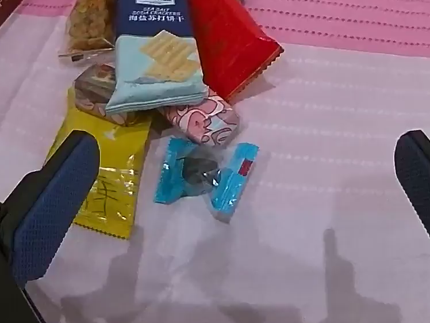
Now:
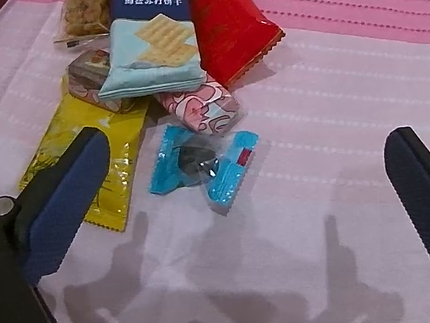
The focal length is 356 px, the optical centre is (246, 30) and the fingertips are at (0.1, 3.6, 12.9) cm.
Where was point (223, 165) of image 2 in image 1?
[226, 175]
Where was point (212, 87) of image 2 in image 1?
[214, 101]
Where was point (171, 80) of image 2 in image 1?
[175, 94]
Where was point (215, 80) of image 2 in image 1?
[217, 94]
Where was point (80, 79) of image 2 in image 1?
[86, 93]
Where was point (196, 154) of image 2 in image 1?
[199, 165]
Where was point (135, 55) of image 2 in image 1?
[141, 70]
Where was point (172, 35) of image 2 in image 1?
[175, 51]
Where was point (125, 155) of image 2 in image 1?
[130, 166]
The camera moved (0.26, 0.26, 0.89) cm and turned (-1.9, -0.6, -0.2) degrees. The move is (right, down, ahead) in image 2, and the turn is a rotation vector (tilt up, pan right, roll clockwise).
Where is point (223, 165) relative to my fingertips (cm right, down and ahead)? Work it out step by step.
Match in image 1: (226, 175)
Lens distortion: too large to triangulate
Estimated depth ≈ 17.6 cm
Right of the camera ≈ -1.2 cm
Down from the camera ≈ 7.0 cm
From the fingertips = (right, down, depth) - fingertips = (-1.2, 7.0, 17.6) - (0.1, 3.6, 12.9) = (-1.3, 3.4, 4.7) cm
Between the fingers? no
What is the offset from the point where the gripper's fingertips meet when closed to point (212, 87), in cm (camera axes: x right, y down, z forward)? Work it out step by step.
Match in image 1: (214, 101)
Lens distortion: small
Without the rotation = (214, 101) rotated by (1.9, 0.6, 0.2) degrees = (218, 89)
Disparity in x = 218 - 212 = 6 px, too small to triangulate
Estimated depth ≈ 20.7 cm
Right of the camera = (x - centre x) × depth / focal length = (212 - 246) × 20.7 / 356 = -2.0 cm
Down from the camera = (y - centre y) × depth / focal length = (87 - 30) × 20.7 / 356 = 3.3 cm
From the fingertips = (right, down, depth) - fingertips = (-2.0, 3.3, 20.7) - (0.1, 3.6, 12.9) = (-2.1, -0.3, 7.8) cm
Between the fingers? no
